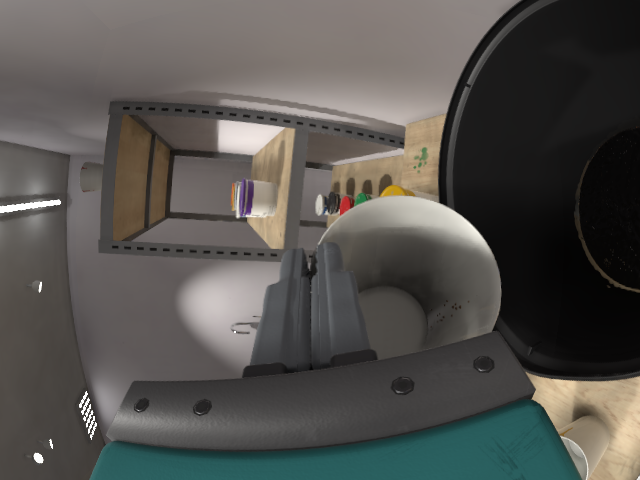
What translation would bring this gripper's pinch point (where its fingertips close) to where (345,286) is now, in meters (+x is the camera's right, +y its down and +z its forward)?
(0.011, 0.001, -0.044)

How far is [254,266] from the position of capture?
101.55 inches

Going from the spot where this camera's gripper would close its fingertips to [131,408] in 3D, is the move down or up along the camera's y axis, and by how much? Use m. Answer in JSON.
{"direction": "down", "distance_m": 0.026}

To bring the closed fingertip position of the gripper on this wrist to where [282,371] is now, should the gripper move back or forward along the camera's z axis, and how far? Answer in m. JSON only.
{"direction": "back", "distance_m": 0.076}

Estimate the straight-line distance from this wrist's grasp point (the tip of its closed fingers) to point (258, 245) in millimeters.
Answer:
2464

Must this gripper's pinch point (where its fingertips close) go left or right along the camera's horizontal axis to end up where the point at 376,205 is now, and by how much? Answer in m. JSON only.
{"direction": "right", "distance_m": 0.033}

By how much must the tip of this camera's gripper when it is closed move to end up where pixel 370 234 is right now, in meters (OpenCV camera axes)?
(0.033, -0.018, 0.036)

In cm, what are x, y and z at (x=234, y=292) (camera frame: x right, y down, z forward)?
(-73.0, 44.8, 255.7)

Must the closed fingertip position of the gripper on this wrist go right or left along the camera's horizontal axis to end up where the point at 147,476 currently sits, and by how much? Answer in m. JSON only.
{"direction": "left", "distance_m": 0.031}

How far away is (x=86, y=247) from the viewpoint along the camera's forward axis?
6.817 feet

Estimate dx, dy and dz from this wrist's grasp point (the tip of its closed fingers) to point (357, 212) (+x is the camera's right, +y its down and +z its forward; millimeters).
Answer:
(22, -30, 14)

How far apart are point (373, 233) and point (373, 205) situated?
0.086 ft

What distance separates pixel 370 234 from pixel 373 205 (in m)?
0.026

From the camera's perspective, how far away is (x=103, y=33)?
0.311 metres

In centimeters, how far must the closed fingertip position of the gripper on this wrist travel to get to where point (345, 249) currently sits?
3.8

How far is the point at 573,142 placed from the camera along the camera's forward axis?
284mm

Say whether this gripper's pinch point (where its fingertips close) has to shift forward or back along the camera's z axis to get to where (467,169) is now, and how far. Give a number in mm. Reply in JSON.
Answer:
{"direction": "forward", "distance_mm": 124}

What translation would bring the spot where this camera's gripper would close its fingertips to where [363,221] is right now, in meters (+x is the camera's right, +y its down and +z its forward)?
(0.027, -0.026, 0.023)

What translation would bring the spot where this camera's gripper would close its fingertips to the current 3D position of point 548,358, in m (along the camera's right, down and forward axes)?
(0.159, 0.067, 0.010)

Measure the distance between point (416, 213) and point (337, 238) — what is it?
48 millimetres
